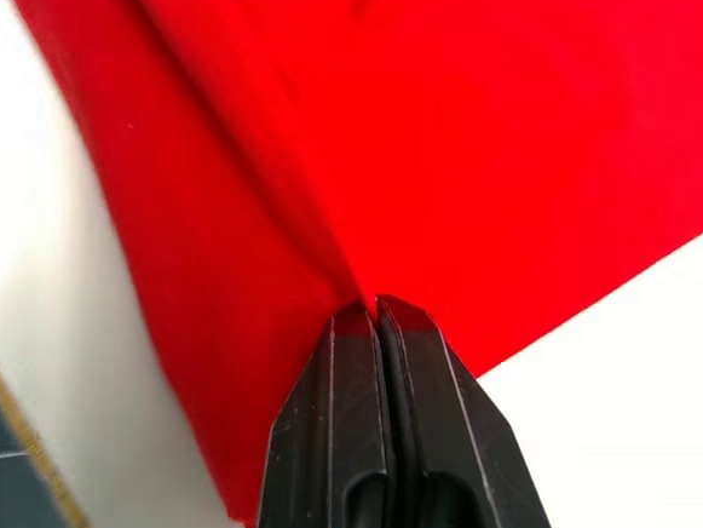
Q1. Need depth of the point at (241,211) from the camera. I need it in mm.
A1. 103

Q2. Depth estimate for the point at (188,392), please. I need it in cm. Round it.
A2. 10

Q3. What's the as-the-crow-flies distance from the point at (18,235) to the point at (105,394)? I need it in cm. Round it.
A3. 4

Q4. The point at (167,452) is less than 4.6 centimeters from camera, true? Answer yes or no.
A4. No

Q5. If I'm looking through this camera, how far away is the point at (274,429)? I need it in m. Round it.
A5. 0.06

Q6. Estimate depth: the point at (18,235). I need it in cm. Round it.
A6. 11

